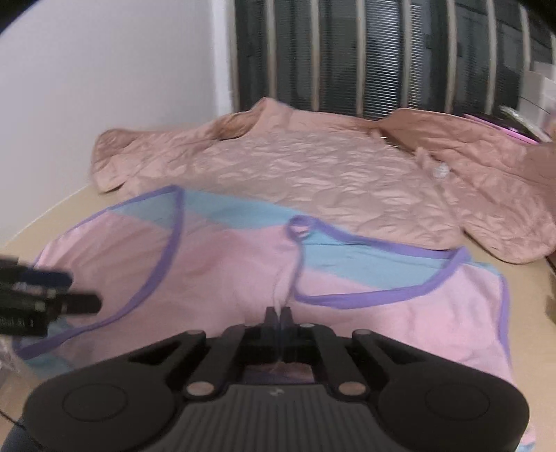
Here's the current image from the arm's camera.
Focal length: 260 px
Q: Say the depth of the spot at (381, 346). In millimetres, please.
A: Roughly 76 millimetres.
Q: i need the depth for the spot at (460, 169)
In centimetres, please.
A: It's 41.6 centimetres away.
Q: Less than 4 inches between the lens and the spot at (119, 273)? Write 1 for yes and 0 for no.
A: 0
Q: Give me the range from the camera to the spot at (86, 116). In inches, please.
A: Depth: 15.8 inches.
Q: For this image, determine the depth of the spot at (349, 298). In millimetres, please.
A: 187 millimetres.
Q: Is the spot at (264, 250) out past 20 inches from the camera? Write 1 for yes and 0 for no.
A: 0
